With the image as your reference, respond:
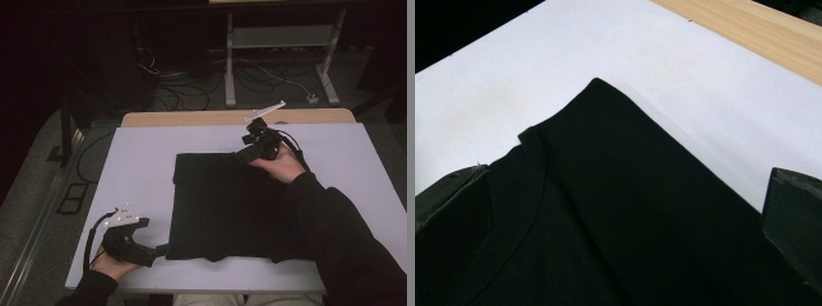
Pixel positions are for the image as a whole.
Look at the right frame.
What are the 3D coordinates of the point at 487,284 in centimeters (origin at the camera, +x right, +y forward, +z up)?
(-9.4, 19.1, -9.5)

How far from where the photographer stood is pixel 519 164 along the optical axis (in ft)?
0.807

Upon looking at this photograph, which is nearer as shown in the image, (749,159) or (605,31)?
(749,159)

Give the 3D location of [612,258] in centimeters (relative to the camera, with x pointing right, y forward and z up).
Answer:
(-0.4, 19.0, -7.2)

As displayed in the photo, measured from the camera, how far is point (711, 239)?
0.188 m

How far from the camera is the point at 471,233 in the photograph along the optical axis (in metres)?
0.073

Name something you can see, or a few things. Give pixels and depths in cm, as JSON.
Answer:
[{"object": "cloth", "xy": [634, 211], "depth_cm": 20.6}]

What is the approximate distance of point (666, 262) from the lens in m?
0.183

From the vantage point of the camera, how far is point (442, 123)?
29.7cm

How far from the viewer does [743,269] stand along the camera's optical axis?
17.5cm

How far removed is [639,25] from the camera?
33.4 centimetres

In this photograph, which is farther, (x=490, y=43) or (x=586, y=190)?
(x=490, y=43)

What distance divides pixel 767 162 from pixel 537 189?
182 mm

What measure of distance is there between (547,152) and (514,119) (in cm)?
6.5

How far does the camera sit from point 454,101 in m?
0.315

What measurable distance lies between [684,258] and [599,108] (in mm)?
149

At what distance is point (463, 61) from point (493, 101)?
0.352ft
